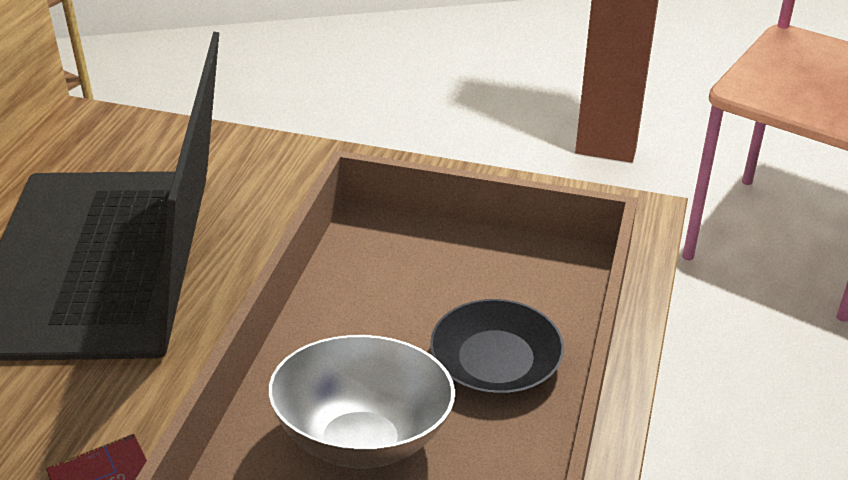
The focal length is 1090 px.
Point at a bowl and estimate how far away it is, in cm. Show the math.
Pixel: (361, 399)
Edges: (271, 402), (452, 402)
Span in the image = 452 - 271 = 181 px
True span: about 18.3 cm
Depth = focal length * true span / span in the image = 1090 * 18.3 / 181 = 110.2 cm
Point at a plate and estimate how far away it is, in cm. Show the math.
Pixel: (497, 345)
Edges: (431, 346), (563, 346)
Span in the image = 563 - 431 = 132 px
True span: about 14.8 cm
Depth = focal length * true span / span in the image = 1090 * 14.8 / 132 = 122.2 cm
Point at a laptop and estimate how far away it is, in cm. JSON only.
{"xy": [104, 253], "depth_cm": 136.5}
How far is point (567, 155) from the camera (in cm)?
298.7
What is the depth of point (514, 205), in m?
1.396
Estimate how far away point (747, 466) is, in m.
2.142
